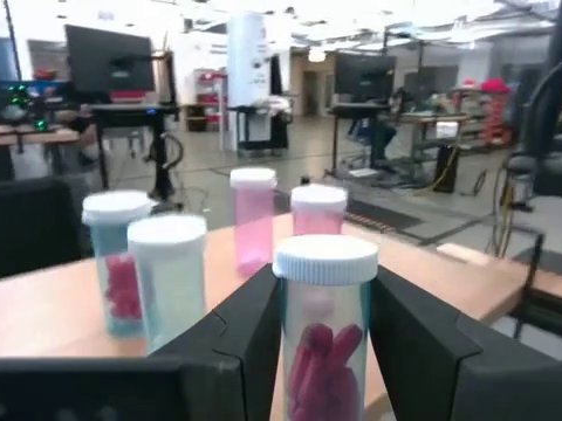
Figure out whether the medicine bottles at 324,335 or the spot at 201,248 is nearer the camera. The medicine bottles at 324,335.
Find out if the spot at 70,91 is farther than 2 m from the camera
Write 1 for yes and 0 for no. 1
What's the distance from my viewpoint to the spot at 283,88? 6.00 m.
between the spot at 198,287 and the spot at 62,164 which is further from camera The spot at 62,164.
please estimate depth for the spot at 187,46 5.90 m.
